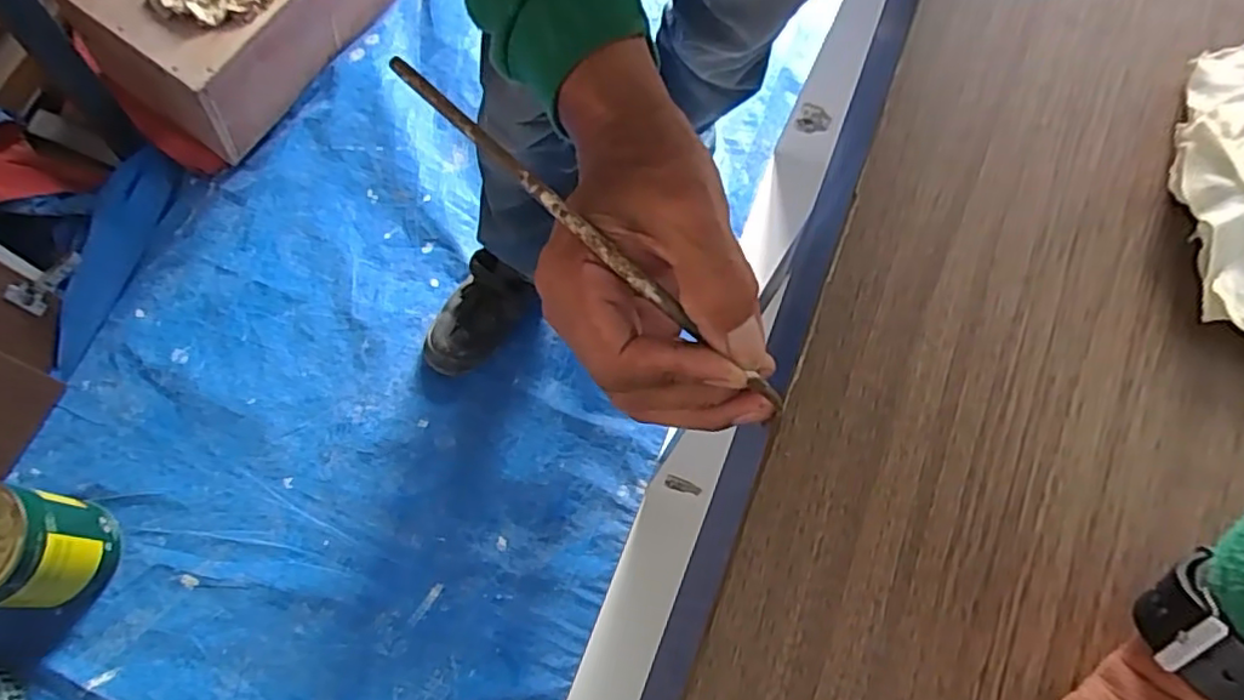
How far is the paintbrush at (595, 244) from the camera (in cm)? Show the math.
Edges: (390, 57), (779, 409)
Real size across the line of sight ≈ 19.5 cm
Size in pixels = √((779 - 390)² + (409 - 57)²) = 525 px
Focal length ≈ 690 px
Depth = focal length × real size / size in pixels = 690 × 19.5 / 525 = 25.6 cm
